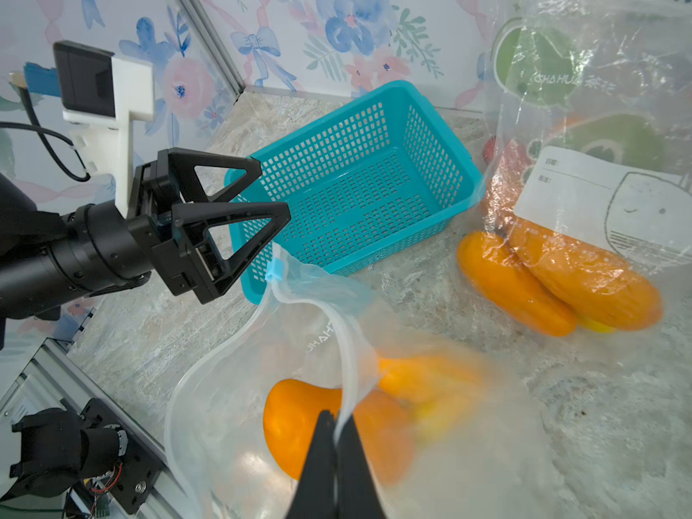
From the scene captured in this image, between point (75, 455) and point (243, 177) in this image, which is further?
point (75, 455)

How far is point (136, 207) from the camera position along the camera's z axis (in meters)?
0.20

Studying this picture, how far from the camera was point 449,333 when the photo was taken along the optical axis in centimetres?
42.1

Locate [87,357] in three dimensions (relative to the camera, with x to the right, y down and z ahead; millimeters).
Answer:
(-502, 178, 551)

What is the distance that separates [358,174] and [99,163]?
0.43m

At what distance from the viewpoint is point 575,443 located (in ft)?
1.12

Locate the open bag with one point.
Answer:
[257,381]

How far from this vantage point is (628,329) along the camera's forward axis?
304 mm

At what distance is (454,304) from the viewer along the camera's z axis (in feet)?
1.43

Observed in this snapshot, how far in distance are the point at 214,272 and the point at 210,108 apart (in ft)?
2.43

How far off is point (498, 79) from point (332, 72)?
387 mm

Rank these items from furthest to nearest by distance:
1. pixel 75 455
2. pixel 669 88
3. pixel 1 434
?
1. pixel 75 455
2. pixel 1 434
3. pixel 669 88

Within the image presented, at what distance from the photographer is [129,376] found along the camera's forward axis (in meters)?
0.51

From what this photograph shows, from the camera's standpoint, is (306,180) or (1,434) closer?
(1,434)

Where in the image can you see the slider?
(274, 271)

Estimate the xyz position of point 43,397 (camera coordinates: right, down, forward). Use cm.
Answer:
(-57.4, 24.5, 53.6)

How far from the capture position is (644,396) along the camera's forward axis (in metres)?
0.34

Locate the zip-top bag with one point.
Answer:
(212,405)

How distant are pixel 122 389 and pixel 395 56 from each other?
29.92 inches

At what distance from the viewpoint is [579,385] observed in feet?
1.19
